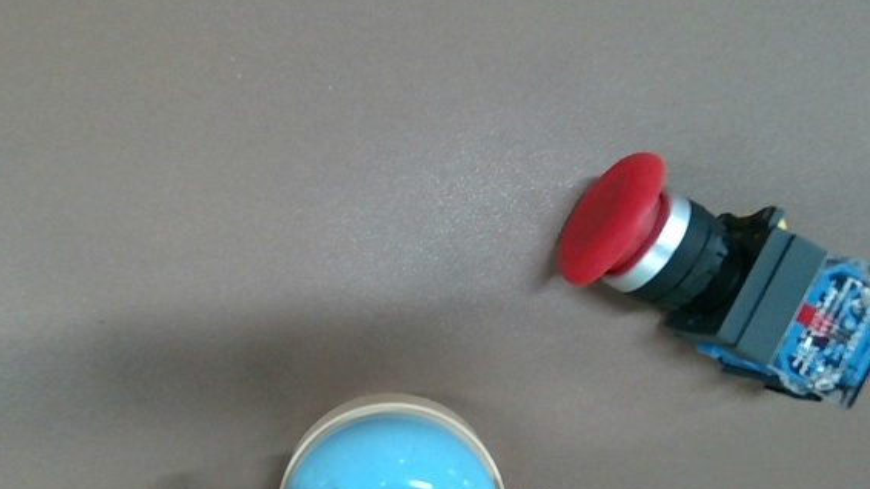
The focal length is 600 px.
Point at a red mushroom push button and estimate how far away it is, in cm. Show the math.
Pixel: (640, 240)
Opposite edges: (693, 342), (771, 206)
Span in pixels = √((771 - 693)² + (342 - 206)²) = 157 px
Real span ≈ 3.9 cm
Depth = focal length × real span / span in pixels = 600 × 3.9 / 157 = 14.9 cm
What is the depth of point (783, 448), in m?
0.17
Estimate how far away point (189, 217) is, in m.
0.17
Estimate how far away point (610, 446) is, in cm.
17.3
